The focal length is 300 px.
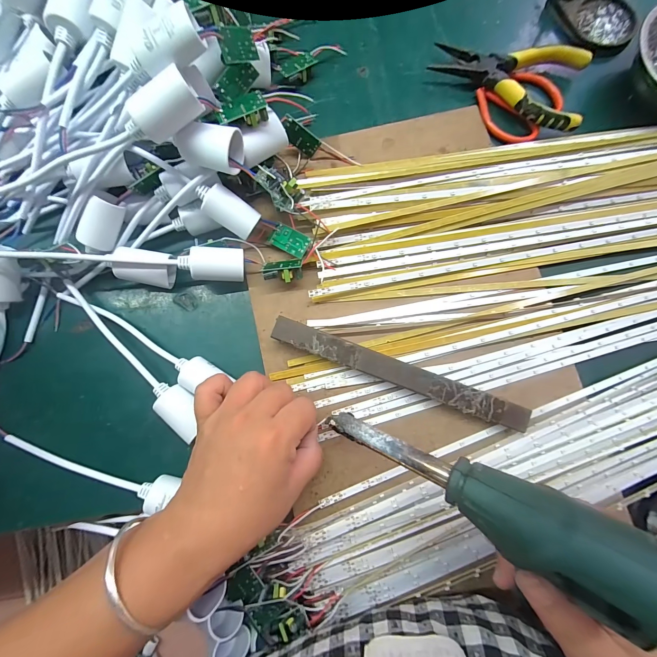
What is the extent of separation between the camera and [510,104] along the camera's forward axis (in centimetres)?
29.0

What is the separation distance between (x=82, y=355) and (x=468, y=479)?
0.32 metres

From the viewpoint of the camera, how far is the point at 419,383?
242 mm

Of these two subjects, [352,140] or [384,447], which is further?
[352,140]

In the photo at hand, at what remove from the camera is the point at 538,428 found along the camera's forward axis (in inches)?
9.73

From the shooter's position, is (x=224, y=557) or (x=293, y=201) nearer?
(x=224, y=557)

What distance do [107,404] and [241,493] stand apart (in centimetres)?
16.9

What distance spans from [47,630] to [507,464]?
0.31m

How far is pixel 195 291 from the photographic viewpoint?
27.7 cm

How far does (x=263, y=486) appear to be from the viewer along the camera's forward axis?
180mm

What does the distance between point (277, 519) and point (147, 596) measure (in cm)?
7.5

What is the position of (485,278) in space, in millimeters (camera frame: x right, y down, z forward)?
(143, -46, 271)

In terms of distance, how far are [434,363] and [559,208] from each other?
18.4 centimetres

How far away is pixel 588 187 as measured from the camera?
10.40 inches

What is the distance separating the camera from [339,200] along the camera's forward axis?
10.36 inches

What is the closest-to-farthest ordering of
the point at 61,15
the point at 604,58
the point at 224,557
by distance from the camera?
the point at 224,557
the point at 61,15
the point at 604,58

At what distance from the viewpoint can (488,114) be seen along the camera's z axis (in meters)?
0.30

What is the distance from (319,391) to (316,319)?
0.209 feet

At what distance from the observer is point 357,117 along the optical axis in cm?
30.3

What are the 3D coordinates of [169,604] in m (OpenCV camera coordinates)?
(-0.086, 0.150, 0.162)

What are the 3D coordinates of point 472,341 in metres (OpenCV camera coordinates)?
(0.127, 0.011, 0.262)

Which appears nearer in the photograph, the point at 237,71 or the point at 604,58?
the point at 237,71

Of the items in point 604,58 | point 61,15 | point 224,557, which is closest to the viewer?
point 224,557
